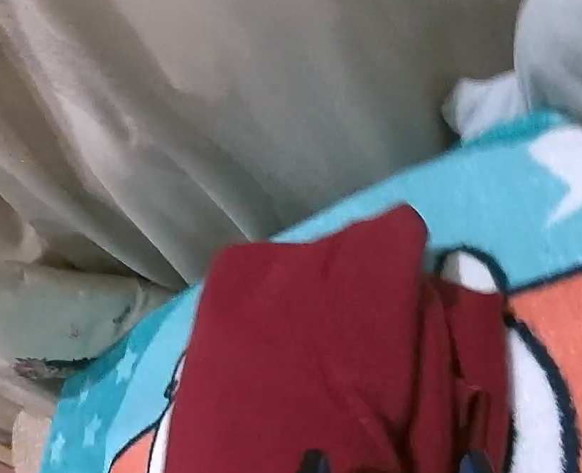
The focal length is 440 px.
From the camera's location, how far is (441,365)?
17.1cm

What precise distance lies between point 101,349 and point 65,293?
0.421 feet

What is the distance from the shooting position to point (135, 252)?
0.549m

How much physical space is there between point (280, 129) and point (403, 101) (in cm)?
11.0

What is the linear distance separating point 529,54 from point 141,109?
320 mm

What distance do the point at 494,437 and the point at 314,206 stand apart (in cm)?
32.7

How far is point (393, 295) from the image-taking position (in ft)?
0.654

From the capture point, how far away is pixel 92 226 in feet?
1.630

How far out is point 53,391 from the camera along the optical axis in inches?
29.40

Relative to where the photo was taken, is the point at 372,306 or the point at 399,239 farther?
the point at 399,239

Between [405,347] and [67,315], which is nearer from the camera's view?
[405,347]

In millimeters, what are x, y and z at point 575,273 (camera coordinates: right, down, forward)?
(145, 13, 192)

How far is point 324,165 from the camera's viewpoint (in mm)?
418

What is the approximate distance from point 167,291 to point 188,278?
59 millimetres

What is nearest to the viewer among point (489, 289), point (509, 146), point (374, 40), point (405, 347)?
point (405, 347)

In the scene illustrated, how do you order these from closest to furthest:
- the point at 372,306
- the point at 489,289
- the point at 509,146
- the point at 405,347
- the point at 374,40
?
the point at 405,347, the point at 372,306, the point at 489,289, the point at 509,146, the point at 374,40

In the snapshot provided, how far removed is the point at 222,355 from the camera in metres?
0.248

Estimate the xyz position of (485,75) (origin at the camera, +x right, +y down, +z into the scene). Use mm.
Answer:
(159, -151, 344)

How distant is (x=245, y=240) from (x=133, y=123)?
19.7cm

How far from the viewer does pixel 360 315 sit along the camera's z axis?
200 millimetres

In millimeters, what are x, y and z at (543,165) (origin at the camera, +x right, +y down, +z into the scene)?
(159, -54, 251)

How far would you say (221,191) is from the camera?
45.1 centimetres

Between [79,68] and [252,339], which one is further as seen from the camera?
[79,68]
